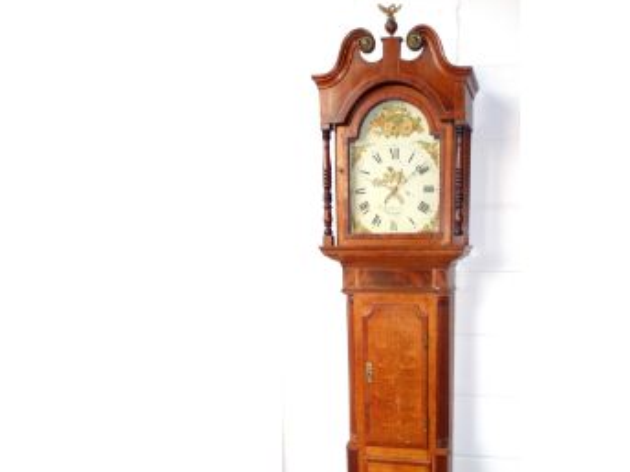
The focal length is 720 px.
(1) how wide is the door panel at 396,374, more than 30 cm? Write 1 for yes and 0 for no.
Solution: 0
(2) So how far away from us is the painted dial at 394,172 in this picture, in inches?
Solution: It's roughly 97.8 in from the lens.
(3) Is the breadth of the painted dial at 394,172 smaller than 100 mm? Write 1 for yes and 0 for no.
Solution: 0
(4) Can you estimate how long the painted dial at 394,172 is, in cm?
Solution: It's about 46.2 cm long.
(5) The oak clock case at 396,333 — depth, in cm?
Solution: Estimated at 253.8 cm.
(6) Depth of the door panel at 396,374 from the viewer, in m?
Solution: About 2.552 m from the camera.
